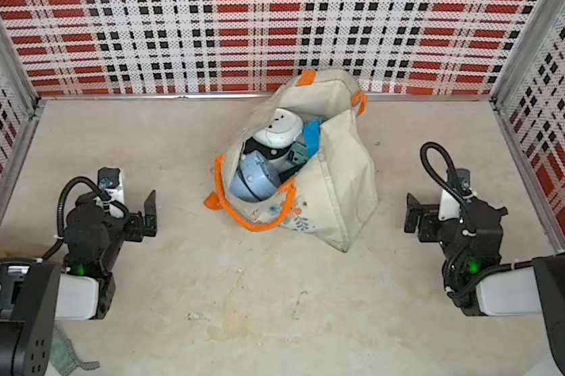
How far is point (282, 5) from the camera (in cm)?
108.8
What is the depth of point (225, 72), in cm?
124.9
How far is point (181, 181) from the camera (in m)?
1.097
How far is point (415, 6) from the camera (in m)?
1.089
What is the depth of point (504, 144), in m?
1.140
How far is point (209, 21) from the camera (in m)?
1.117
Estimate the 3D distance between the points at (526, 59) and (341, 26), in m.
0.429
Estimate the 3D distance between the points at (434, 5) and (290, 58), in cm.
34.2
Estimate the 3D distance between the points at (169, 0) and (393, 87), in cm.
60.1
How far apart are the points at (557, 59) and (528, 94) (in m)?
0.125
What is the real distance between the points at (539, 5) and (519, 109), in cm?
26.0
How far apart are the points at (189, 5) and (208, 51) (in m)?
0.139
